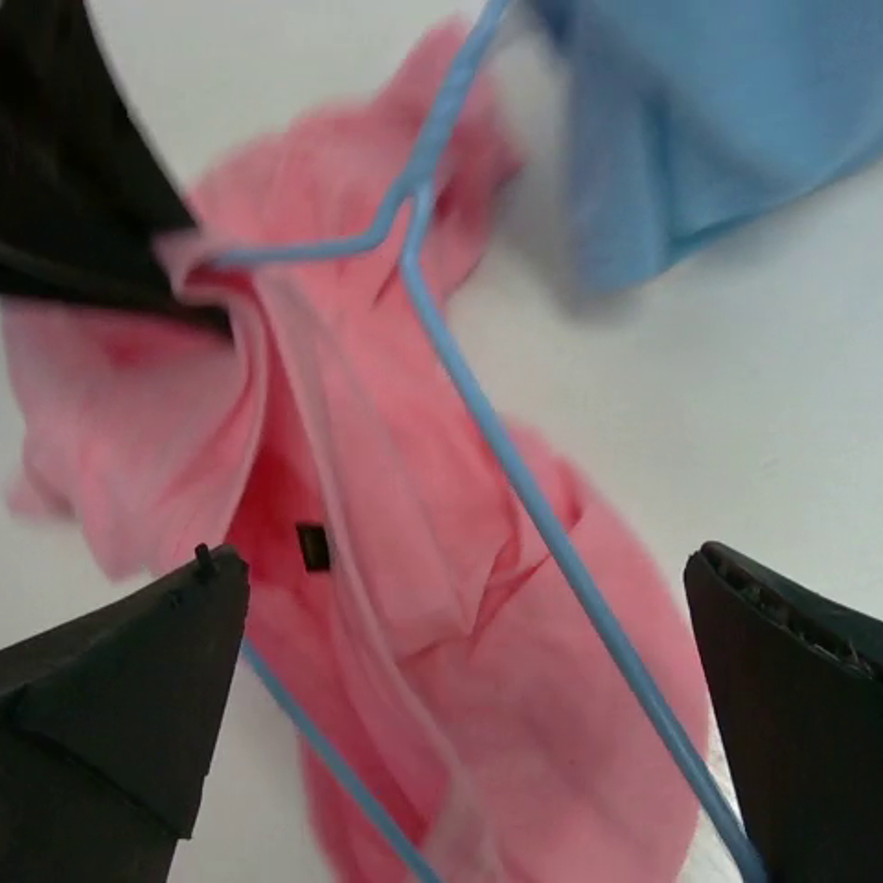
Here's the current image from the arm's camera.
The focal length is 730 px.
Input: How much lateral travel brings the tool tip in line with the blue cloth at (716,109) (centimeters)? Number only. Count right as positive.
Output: 8.6
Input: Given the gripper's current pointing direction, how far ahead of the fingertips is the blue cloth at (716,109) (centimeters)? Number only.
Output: 16.6
